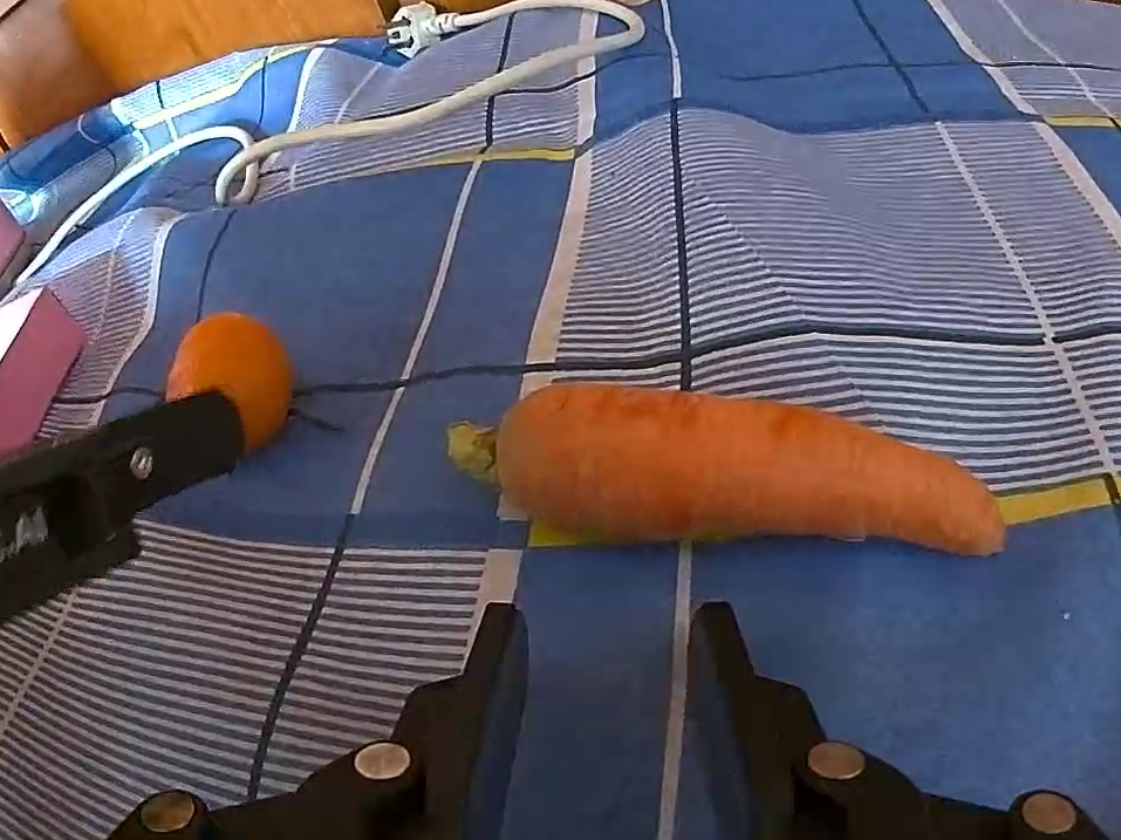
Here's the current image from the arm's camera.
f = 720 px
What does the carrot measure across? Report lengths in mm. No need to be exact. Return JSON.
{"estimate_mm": 25}
